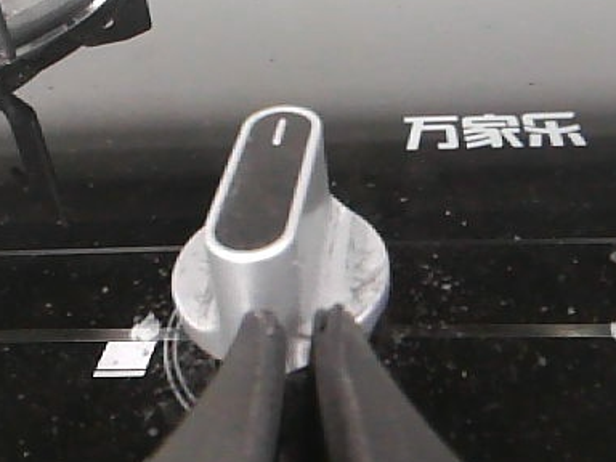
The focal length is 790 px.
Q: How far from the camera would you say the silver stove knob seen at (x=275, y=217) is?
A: About 13.8 cm
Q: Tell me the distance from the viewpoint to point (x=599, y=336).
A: About 16.4 cm
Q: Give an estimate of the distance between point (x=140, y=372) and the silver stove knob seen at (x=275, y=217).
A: About 5.1 cm
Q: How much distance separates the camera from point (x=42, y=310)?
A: About 18.4 cm
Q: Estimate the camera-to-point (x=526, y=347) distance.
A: About 16.3 cm
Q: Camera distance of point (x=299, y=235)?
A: About 13.7 cm
